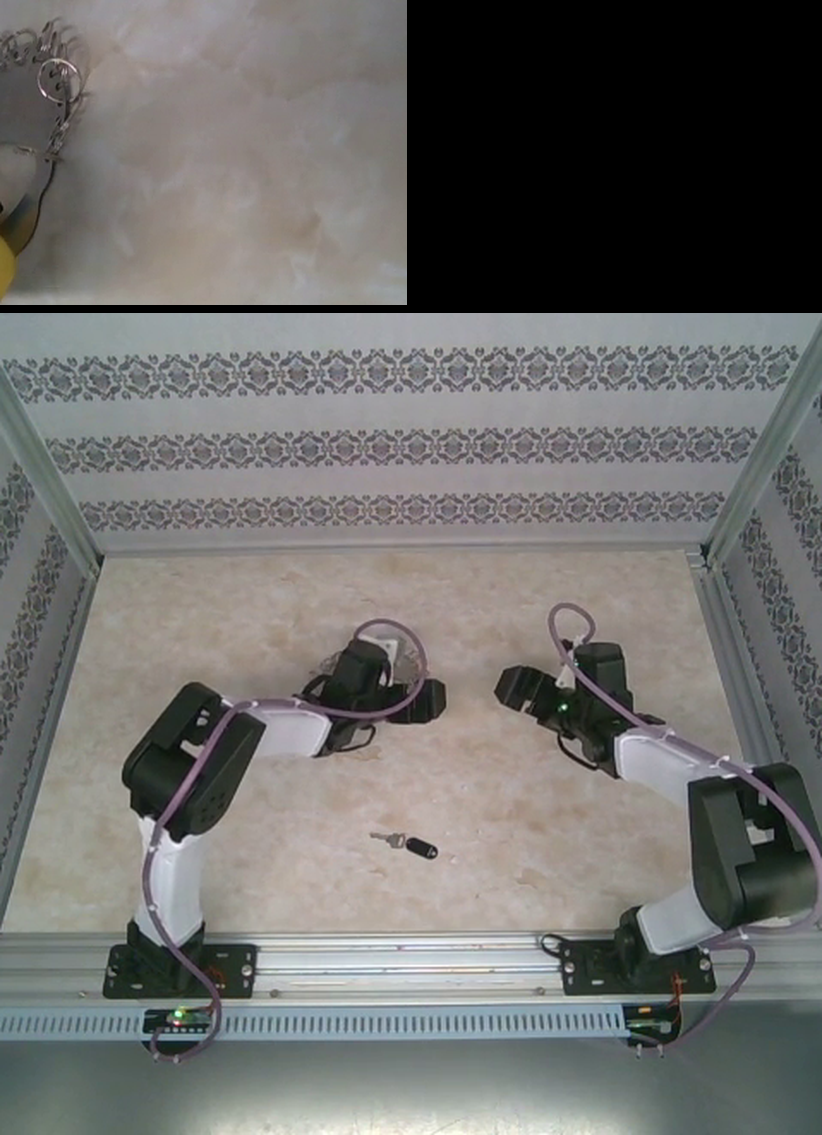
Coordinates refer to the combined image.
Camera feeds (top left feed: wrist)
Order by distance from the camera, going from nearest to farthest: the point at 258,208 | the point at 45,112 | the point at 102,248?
1. the point at 258,208
2. the point at 102,248
3. the point at 45,112

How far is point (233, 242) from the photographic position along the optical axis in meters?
0.195

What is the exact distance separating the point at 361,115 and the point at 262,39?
0.051 meters

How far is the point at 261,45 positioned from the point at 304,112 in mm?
34

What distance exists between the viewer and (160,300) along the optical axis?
0.212 meters

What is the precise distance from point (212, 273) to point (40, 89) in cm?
14.8

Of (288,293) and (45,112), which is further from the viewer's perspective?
(45,112)

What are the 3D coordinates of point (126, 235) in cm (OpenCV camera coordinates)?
(-3.2, 3.5, 22.9)

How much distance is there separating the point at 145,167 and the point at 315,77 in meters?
0.083

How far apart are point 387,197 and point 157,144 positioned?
0.327ft

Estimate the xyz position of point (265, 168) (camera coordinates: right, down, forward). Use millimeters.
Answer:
(22, 6, 192)

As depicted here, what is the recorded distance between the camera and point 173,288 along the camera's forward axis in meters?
0.209

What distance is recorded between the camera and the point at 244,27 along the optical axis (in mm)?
208

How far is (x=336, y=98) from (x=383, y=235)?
0.156 feet

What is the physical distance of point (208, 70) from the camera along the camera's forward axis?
21.6 cm

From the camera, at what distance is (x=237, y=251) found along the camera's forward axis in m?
0.194

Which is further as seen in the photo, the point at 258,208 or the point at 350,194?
the point at 258,208

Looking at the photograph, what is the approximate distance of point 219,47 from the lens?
0.215 meters

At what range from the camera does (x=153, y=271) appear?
0.710 feet

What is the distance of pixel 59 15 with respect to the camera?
28.8cm

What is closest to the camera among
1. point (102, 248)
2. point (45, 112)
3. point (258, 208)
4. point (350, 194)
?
point (350, 194)

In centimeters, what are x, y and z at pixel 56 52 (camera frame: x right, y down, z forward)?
(-7.8, -5.3, 28.4)

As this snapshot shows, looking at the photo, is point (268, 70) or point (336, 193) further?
point (268, 70)
